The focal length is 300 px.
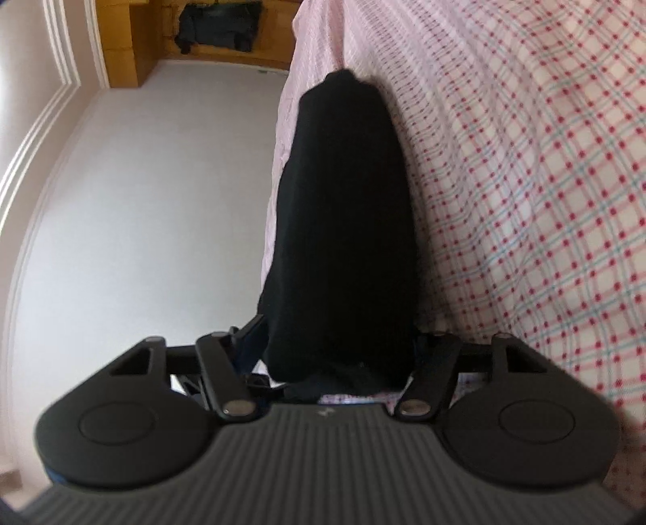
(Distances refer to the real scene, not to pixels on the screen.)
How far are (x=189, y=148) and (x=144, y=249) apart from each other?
46.87 inches

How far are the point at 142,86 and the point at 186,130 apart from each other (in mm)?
1137

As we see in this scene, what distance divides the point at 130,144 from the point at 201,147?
0.779m

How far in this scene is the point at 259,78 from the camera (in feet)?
10.900

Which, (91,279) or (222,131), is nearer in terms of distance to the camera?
(91,279)

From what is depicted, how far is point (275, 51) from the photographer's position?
306.3 cm

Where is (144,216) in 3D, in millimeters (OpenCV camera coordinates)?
(-1581, -388, 2186)

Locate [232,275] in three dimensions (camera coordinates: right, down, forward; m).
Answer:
(-0.787, 0.105, 2.331)

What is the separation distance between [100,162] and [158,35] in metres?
1.930

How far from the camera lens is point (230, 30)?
2.493 meters

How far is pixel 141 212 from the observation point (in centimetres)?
218.8

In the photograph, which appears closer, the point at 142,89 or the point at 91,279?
the point at 91,279

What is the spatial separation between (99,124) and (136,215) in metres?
1.405

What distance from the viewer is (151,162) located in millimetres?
2411

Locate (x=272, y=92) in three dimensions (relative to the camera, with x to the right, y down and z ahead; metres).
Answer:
(-0.727, -2.101, 3.268)

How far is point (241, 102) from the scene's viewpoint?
3.089 meters

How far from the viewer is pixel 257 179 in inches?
109.29

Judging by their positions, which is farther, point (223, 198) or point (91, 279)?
point (223, 198)

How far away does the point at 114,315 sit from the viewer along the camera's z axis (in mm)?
1778

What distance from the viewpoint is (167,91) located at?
283.5 cm

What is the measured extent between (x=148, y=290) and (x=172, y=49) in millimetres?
3218
